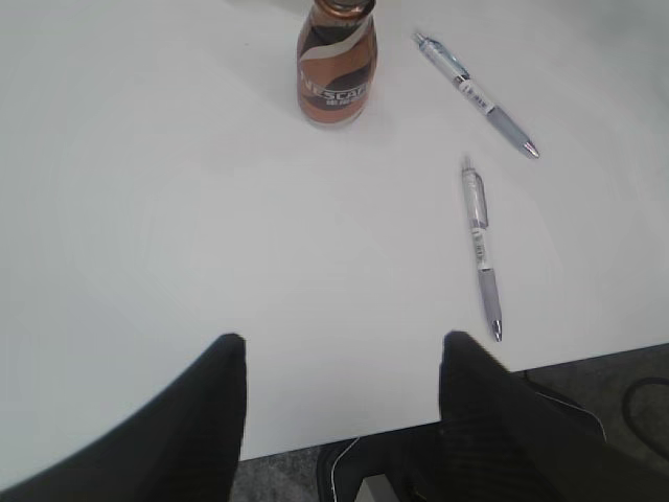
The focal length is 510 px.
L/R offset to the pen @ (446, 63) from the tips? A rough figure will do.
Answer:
Estimate: 9 centimetres right.
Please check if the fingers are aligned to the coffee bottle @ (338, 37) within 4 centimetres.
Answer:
no
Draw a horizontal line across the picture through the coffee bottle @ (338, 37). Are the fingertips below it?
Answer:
Yes.
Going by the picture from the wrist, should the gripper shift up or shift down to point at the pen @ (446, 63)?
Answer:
Camera frame says up.
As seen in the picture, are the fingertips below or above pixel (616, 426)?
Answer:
In the picture, the fingertips are above pixel (616, 426).
